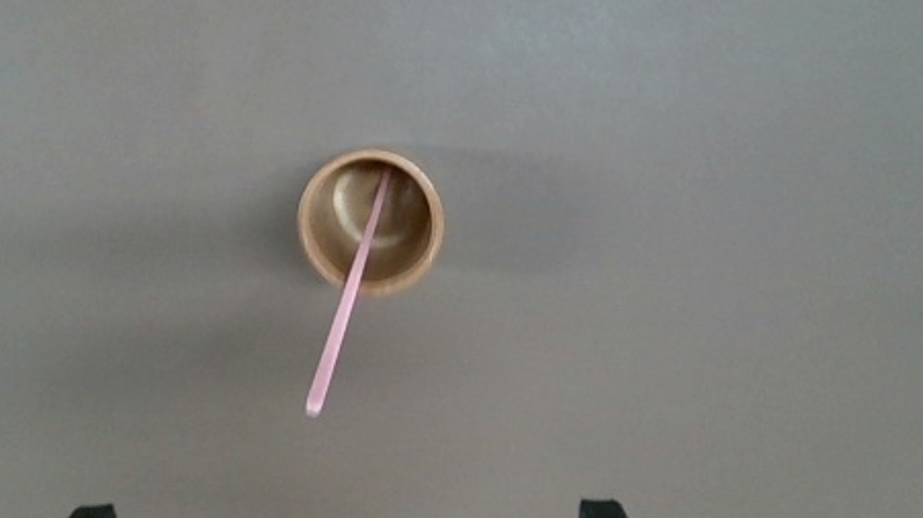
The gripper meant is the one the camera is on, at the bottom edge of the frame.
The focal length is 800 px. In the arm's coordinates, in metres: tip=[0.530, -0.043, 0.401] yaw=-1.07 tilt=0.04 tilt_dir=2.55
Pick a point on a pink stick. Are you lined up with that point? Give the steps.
Pink stick: pixel (363, 254)
Spot straight below the gripper: (398, 246)
Offset right in the picture ≈ -0.018 m
Offset up in the picture ≈ 0.005 m
Picture right, in the arm's axes = (cos(yaw), sin(yaw)) = (cos(-1.07), sin(-1.07)) = (0.480, -0.877)
Picture up, in the arm's axes = (-sin(yaw), cos(yaw)) = (0.877, 0.480)
Move = offset right × picture right + offset up × picture up = -0.018 × (0.480, -0.877) + 0.005 × (0.877, 0.480) = (-0.004, 0.018) m
New position = tip + move = (0.530, -0.043) + (-0.004, 0.018) = (0.526, -0.025) m
Distance to move = √((-0.004)² + 0.018²) = 0.018 m
Lined up (within 0.02 m)? 0.018 < 0.02, so yes
